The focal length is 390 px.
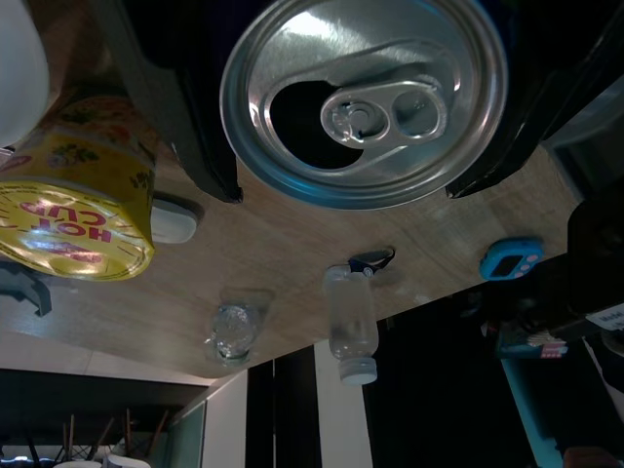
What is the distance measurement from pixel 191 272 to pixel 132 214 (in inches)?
9.99

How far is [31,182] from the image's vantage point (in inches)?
7.40

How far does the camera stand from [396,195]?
3.61 inches

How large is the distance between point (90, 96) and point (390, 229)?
301 millimetres

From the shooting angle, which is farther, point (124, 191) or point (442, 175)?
point (124, 191)

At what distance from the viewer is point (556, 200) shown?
1.372 feet

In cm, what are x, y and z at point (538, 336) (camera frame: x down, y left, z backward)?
(3.3, -7.9, -14.0)

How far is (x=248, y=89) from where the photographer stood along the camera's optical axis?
0.071 meters

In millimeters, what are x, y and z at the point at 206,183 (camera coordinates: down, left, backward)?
(-14, 25, -89)

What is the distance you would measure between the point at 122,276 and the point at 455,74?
9.83 inches

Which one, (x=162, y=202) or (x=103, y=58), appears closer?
(x=103, y=58)

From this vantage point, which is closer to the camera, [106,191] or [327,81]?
[327,81]

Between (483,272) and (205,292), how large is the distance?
353 mm

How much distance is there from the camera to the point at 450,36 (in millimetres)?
63

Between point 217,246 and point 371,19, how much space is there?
14.95 inches

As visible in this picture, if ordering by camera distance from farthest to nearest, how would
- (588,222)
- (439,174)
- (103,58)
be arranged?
(103,58) > (588,222) > (439,174)

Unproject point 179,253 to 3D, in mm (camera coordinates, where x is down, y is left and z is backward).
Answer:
(10, 147, -427)

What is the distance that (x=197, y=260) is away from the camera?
441mm

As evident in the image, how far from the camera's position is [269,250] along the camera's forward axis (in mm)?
437

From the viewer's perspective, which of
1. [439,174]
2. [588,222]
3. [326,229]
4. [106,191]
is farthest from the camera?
[326,229]

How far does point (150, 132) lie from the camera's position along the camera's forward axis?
0.870ft

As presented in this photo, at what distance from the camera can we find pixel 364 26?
0.063m
